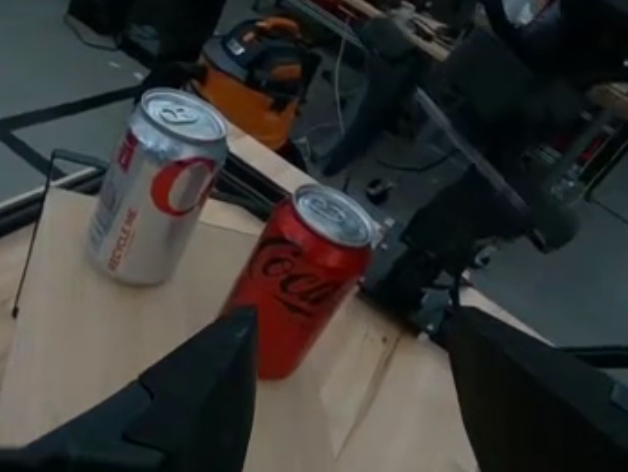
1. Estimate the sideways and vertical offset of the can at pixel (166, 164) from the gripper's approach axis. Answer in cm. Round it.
9 cm to the left, 2 cm down
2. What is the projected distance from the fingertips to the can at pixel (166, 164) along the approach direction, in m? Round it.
0.24 m
